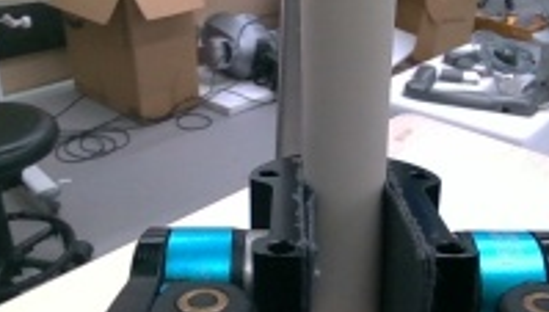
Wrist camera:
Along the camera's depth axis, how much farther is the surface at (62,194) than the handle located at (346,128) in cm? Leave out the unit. 178
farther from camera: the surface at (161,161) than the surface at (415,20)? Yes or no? no
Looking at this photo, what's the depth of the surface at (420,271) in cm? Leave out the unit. 8
